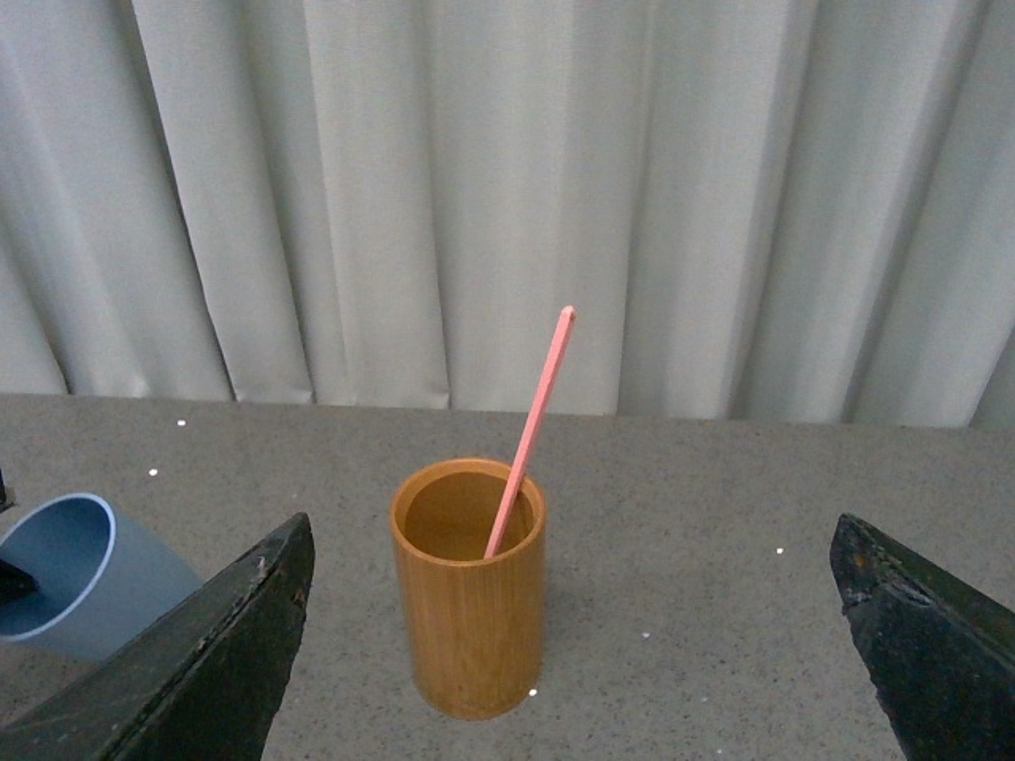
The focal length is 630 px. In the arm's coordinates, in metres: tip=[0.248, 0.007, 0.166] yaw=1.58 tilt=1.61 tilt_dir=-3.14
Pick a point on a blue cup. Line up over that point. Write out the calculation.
Blue cup: at (107, 574)
Where the gripper would land: below the image
Gap right in the image ≈ -0.211 m
Gap up in the image ≈ 0.151 m
Image right, in the arm's axes = (cos(yaw), sin(yaw)) = (cos(1.58), sin(1.58)) = (-0.009, 1.000)
Image up, in the arm's axes = (-sin(yaw), cos(yaw)) = (-1.000, -0.009)
Move = gap right × image right + gap up × image up = -0.211 × (-0.009, 1.000) + 0.151 × (-1.000, -0.009) = (-0.149, -0.212) m
Goal = tip + move = (0.248, 0.007) + (-0.149, -0.212) = (0.099, -0.205) m
Distance to move = √((-0.149)² + (-0.212)²) = 0.259 m
Lined up to begin with (within 0.02 m)? 0.259 ≥ 0.02, so no
